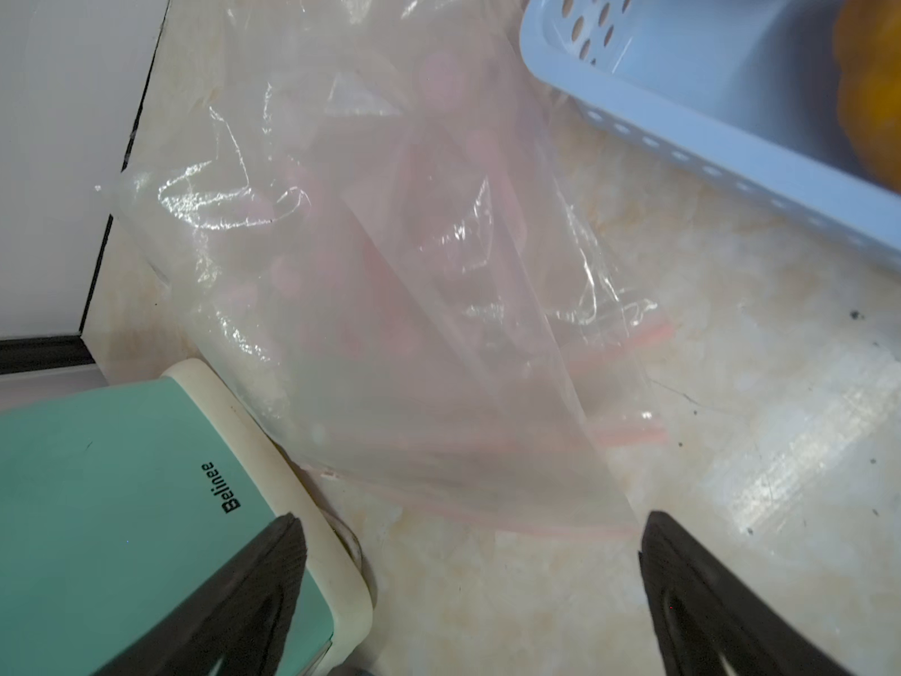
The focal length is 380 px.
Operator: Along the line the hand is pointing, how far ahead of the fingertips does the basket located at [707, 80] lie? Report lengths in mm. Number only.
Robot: 147
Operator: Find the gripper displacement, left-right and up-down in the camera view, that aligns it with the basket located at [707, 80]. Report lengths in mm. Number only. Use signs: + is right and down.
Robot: [+115, -104]
